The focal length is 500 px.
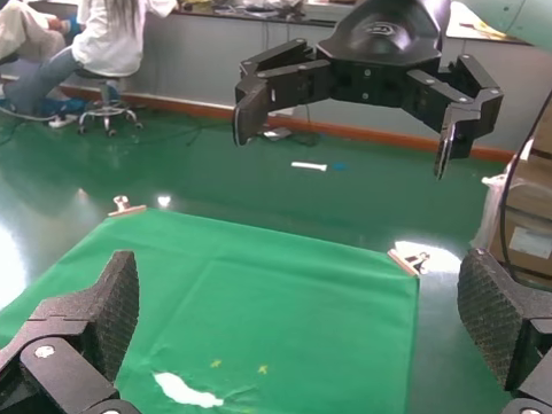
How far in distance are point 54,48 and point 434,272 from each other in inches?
100.76

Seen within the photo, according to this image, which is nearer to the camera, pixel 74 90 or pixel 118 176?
pixel 118 176

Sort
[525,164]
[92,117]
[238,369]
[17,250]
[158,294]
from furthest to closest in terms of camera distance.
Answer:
1. [92,117]
2. [17,250]
3. [525,164]
4. [158,294]
5. [238,369]

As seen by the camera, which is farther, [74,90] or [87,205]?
[74,90]

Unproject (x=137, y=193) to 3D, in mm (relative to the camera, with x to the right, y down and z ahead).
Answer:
(-743, -71, 2667)

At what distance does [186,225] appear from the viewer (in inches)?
36.62

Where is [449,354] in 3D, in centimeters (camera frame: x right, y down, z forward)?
(61.1, 52.4, 173.9)

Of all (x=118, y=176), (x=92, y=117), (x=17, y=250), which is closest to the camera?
(x=17, y=250)

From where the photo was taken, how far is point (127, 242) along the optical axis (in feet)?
2.86

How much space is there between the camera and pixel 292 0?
296.5 cm

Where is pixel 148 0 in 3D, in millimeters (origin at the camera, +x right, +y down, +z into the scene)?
(-727, -1172, 2898)

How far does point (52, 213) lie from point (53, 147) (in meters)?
0.80

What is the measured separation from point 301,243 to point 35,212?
6.635 ft

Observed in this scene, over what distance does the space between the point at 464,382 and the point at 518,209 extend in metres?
0.69

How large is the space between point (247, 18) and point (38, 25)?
1.22 metres

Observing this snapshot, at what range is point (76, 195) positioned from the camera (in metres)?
2.65

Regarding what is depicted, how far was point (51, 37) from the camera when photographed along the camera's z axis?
3030 millimetres

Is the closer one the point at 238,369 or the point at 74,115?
the point at 238,369

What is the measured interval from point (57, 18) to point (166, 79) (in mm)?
757

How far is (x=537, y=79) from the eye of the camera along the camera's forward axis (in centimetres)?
269.3

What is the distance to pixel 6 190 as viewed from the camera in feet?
8.70

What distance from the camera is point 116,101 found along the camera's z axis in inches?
139.02

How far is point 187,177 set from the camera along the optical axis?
2.82 meters
